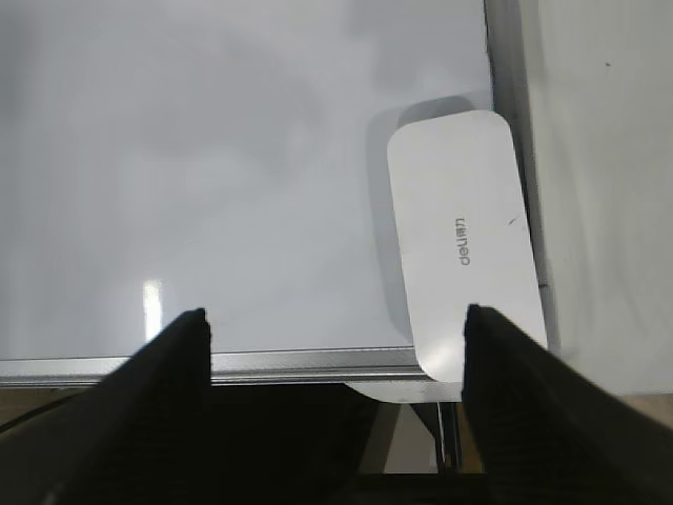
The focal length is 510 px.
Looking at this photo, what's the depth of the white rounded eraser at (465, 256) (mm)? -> 245
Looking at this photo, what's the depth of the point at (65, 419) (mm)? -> 76
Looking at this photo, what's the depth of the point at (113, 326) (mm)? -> 320
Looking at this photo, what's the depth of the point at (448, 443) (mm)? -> 294
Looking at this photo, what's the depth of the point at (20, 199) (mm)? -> 338
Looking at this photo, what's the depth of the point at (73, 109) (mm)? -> 332
